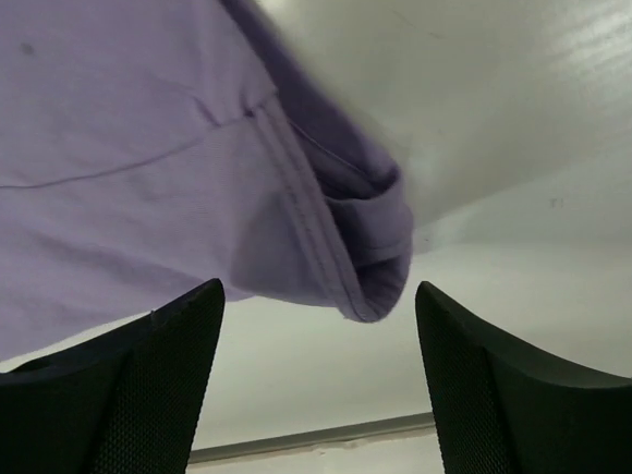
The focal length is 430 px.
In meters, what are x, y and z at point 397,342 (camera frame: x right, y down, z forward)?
(0.041, 0.053, 0.214)

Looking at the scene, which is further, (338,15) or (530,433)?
(338,15)

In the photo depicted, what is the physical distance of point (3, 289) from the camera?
0.24 m

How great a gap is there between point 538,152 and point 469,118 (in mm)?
26

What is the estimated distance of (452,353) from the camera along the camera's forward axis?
0.10 meters

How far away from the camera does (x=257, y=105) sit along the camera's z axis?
14.1 centimetres

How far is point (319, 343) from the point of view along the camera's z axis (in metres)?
0.23

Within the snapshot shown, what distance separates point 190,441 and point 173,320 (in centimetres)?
3.8

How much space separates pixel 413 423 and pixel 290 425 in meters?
0.09

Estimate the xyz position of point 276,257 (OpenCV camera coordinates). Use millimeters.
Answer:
(-16, 8, 176)

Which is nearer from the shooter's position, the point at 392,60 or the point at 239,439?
the point at 392,60

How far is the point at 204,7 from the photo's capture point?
127 millimetres

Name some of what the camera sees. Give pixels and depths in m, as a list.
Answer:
- hem (359,276): 0.175 m

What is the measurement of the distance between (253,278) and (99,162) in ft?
0.25

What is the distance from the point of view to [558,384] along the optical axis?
0.06 meters

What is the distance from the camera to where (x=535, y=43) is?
117 millimetres

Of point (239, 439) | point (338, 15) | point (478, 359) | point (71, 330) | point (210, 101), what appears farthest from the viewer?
point (239, 439)

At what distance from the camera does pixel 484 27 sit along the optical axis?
0.12 m
